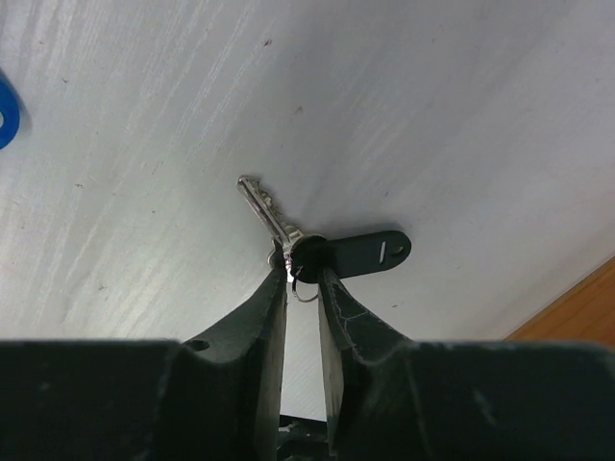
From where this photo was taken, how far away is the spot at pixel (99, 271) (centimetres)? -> about 13.7cm
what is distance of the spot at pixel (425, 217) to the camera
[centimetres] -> about 14.8cm
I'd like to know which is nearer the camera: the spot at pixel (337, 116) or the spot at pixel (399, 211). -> the spot at pixel (337, 116)
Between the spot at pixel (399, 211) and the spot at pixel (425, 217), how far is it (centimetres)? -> about 1.2cm
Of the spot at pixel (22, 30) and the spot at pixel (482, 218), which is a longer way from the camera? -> the spot at pixel (482, 218)
